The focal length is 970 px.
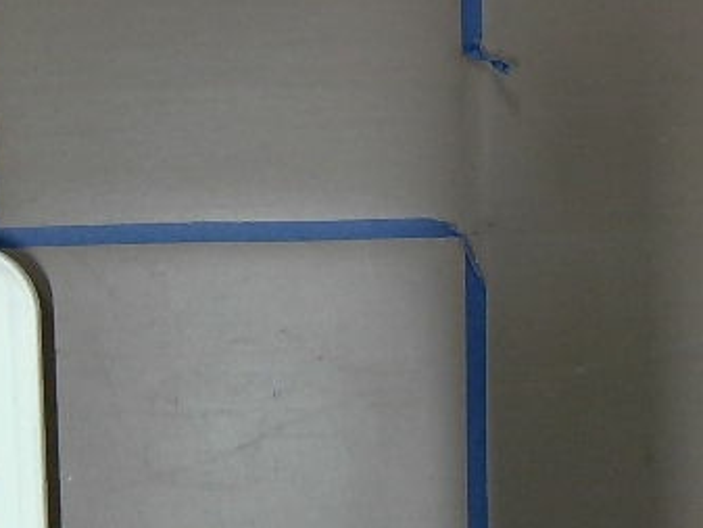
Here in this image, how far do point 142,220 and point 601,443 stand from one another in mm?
255

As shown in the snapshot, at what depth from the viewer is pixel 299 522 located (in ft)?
1.658

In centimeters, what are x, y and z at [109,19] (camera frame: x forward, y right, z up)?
(47.3, -11.6, 11.8)

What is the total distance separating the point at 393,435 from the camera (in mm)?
494

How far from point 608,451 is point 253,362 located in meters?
0.185

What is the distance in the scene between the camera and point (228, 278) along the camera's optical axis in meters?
0.489

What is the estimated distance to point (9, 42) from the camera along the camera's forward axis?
18.87 inches

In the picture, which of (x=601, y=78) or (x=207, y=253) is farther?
(x=207, y=253)

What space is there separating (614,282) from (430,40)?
0.150 meters

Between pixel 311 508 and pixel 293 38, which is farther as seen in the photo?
pixel 311 508

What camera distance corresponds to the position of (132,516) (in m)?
0.512

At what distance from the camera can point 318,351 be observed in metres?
0.491

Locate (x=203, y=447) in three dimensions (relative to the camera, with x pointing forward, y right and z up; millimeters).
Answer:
(503, -74, -92)

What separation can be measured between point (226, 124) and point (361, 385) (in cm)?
14.6

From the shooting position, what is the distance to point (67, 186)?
0.488 m

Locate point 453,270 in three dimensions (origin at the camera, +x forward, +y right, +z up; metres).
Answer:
(0.478, 0.051, -0.003)

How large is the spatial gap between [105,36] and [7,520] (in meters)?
0.249

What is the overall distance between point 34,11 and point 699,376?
1.222 feet

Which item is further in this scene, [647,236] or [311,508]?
[311,508]

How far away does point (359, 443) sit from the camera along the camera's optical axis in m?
0.496

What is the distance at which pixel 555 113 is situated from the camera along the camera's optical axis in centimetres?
46.2
